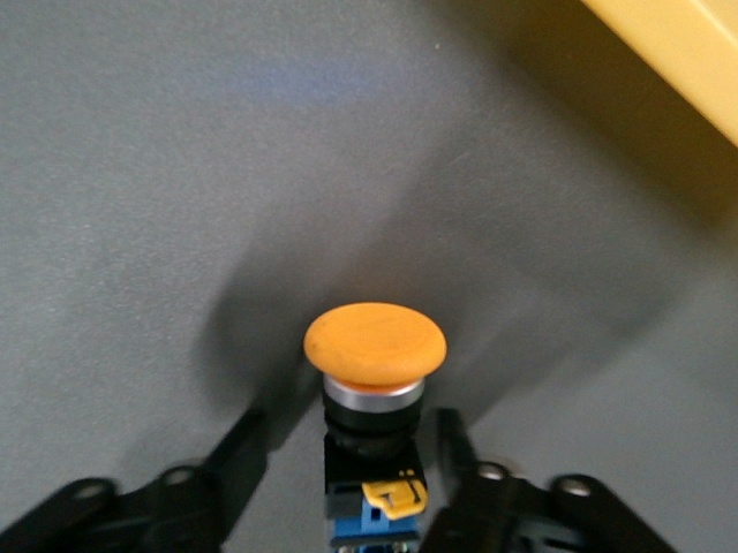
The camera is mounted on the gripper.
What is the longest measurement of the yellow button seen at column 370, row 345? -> 39 millimetres.
